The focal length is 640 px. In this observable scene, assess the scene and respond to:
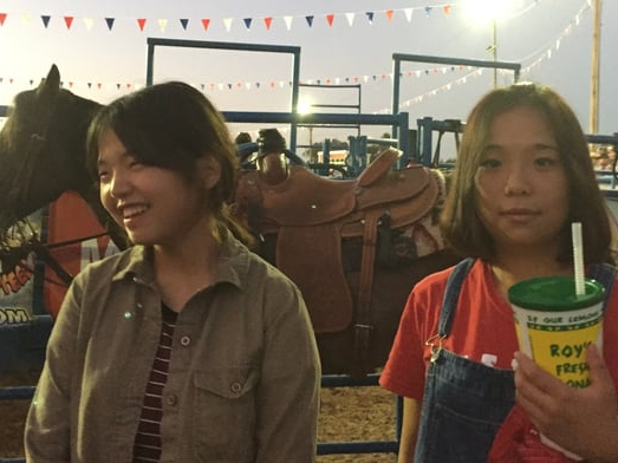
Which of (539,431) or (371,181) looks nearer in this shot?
(539,431)

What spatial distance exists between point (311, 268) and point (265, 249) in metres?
0.21

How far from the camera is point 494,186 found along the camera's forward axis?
107cm

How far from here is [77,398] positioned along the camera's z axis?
117 cm

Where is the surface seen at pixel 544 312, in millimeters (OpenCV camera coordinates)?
(296, 102, 801)

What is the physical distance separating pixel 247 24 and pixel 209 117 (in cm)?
779

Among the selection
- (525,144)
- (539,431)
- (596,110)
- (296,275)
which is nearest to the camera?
(539,431)

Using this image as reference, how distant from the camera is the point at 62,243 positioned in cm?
262

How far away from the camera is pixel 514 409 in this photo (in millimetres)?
1017

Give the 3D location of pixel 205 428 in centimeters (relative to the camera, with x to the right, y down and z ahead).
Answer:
(-18, 34, 111)

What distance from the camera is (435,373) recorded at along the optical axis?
1107mm

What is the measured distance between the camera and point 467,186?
1132 millimetres

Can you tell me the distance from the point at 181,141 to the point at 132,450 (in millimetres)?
563

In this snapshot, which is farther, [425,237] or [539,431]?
[425,237]

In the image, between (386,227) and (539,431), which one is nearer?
(539,431)

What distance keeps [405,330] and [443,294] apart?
0.10m

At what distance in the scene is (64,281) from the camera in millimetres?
2651

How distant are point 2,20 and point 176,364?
7342mm

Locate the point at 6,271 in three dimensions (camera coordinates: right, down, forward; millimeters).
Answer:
(-1196, 157, 2521)

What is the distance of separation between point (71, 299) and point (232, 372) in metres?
0.36

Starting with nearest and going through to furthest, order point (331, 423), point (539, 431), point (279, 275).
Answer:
point (539, 431), point (279, 275), point (331, 423)

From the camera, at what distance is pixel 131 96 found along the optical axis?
1.21 metres

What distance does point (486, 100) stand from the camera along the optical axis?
112cm
